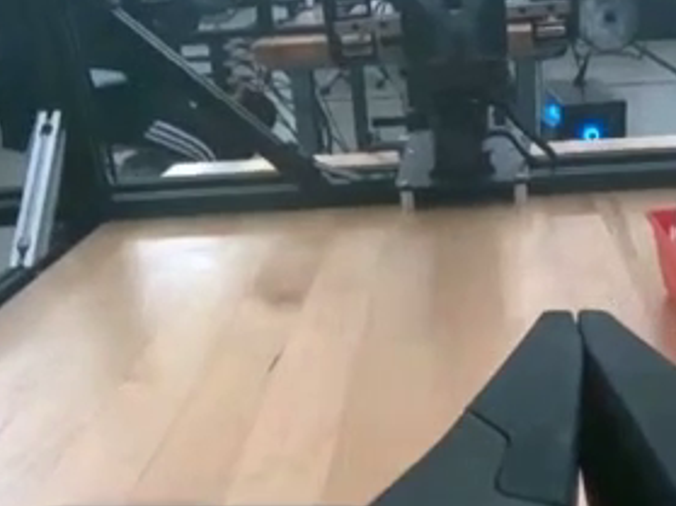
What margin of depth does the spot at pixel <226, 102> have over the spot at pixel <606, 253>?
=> around 150 mm
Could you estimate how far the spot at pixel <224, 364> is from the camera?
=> around 520 mm
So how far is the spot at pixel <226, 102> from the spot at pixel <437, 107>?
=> around 192 mm
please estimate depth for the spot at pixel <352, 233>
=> around 709 mm
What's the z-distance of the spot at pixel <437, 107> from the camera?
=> around 735 mm
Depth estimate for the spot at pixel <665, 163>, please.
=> around 742 mm
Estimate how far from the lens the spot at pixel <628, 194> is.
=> around 721 mm
